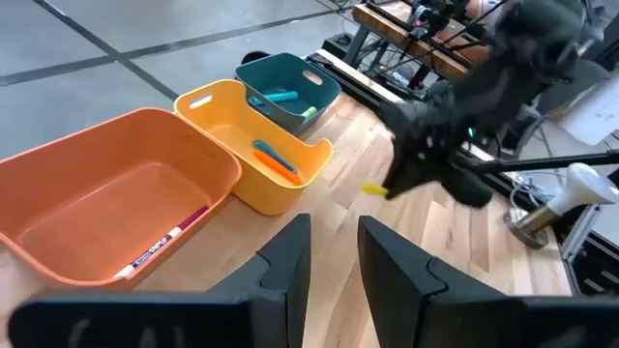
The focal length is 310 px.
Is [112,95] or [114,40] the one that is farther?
[114,40]

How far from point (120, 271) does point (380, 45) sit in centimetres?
270.6

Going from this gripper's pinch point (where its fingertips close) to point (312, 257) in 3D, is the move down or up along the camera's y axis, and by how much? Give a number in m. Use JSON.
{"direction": "down", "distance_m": 0.087}

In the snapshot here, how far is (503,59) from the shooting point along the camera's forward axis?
0.999ft

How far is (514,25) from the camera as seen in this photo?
317 millimetres

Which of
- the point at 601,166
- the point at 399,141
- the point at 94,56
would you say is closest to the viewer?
the point at 399,141

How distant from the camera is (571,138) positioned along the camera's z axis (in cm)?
425.7

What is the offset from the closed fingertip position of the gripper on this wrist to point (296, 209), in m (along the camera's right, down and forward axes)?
(-0.032, 0.028, 0.352)

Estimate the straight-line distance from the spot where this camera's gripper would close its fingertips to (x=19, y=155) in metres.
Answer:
0.30

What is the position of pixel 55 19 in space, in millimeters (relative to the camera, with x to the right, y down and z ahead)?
(-1610, -990, 1952)

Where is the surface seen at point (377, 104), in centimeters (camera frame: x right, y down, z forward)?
(17.1, -18.7, 81.2)

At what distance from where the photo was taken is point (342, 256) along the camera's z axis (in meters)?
0.43

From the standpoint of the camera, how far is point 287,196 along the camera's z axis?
1.284 ft

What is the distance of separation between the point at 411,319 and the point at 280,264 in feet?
0.10

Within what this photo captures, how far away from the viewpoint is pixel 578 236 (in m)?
0.69

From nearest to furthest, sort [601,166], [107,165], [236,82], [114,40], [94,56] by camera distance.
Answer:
[107,165]
[236,82]
[601,166]
[94,56]
[114,40]

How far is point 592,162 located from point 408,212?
1.461 feet

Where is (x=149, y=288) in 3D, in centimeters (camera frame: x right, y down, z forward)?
(-16.0, 11.0, 30.7)

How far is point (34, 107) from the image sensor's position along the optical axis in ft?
4.68

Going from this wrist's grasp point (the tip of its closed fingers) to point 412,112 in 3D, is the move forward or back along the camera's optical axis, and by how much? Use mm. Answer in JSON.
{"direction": "forward", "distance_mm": 250}

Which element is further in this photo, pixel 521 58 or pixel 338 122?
pixel 338 122

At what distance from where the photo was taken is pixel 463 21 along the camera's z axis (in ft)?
5.82

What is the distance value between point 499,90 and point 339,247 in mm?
274

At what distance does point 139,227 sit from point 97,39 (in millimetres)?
2232

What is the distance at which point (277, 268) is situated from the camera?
0.07m

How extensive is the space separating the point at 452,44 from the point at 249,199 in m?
1.74

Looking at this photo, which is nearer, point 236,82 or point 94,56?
point 236,82
